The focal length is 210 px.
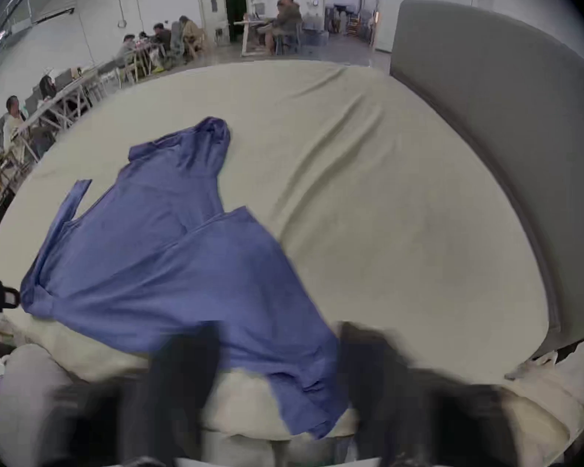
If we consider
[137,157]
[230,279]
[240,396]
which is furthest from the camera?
[137,157]

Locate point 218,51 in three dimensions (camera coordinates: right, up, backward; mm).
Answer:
(-1735, 4543, -3683)

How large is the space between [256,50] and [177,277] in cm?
466.9

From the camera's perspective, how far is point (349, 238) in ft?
0.968

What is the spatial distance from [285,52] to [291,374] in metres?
4.864

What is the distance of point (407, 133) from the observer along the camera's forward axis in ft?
1.558

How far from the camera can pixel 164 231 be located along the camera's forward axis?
28.8 centimetres

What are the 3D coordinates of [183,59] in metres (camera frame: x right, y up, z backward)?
(-2.249, 3.748, -3.023)

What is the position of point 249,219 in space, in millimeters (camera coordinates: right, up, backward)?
(-63, 20, -303)

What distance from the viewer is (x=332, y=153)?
0.398 meters

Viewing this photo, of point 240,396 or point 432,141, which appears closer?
point 240,396

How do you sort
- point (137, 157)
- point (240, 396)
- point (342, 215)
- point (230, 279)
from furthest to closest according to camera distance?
point (137, 157) > point (342, 215) > point (230, 279) > point (240, 396)

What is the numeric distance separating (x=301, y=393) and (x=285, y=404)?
0.84 inches

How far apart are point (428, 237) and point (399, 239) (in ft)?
0.192

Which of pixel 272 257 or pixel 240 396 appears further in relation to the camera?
pixel 272 257

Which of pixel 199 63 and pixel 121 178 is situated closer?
pixel 121 178

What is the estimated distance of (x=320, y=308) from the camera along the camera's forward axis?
0.241 metres

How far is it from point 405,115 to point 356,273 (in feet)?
1.940

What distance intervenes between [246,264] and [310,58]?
14.310 ft

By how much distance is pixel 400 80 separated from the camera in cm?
82.3

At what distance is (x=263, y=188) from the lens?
0.341 meters

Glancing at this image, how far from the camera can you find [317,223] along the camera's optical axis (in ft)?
1.008

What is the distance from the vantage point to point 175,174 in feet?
1.173
